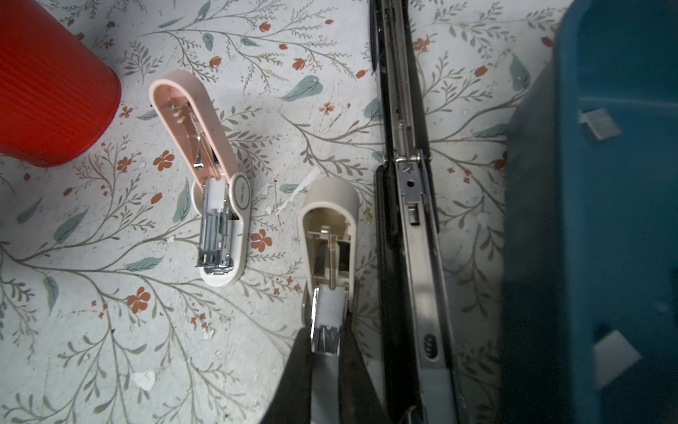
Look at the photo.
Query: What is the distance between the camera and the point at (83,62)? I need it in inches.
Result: 7.4 inches
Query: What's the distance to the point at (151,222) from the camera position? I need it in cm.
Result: 17.2 centimetres
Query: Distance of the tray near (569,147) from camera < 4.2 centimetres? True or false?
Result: false
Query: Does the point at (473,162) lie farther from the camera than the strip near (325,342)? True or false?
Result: true
